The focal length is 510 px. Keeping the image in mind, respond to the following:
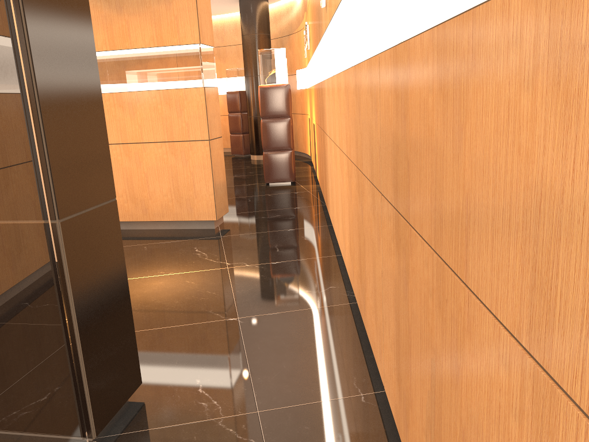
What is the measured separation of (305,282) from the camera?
3693 mm

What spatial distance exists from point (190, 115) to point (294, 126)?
21.4 feet

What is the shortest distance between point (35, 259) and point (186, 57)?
3.70 m

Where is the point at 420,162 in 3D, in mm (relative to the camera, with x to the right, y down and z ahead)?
(325, -152, 1314)

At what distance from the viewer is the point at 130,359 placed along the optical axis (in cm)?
227

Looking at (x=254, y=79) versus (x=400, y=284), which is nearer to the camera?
(x=400, y=284)

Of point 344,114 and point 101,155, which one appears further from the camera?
point 344,114

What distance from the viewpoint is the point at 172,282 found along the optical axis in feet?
12.6

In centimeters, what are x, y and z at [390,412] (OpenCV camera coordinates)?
(41, 81, 215)

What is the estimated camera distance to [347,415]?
2.15 m

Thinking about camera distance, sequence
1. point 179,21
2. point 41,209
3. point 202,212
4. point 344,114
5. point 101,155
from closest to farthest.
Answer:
point 41,209
point 101,155
point 344,114
point 179,21
point 202,212

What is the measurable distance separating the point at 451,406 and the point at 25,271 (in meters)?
1.32

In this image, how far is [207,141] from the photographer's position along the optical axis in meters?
5.12

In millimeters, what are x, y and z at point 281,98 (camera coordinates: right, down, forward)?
(-191, -1808, 7546)

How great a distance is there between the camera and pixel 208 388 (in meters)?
2.41

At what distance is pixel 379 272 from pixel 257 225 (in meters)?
3.43

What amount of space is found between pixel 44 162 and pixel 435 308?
53.6 inches

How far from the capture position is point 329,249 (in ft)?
14.6

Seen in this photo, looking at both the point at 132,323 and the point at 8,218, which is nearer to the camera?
the point at 8,218

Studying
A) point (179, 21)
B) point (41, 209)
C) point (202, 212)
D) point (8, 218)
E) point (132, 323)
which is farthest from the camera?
point (202, 212)

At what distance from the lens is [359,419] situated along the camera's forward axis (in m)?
2.11

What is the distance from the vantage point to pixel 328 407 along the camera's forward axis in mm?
2210

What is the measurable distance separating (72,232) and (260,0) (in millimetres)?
9692
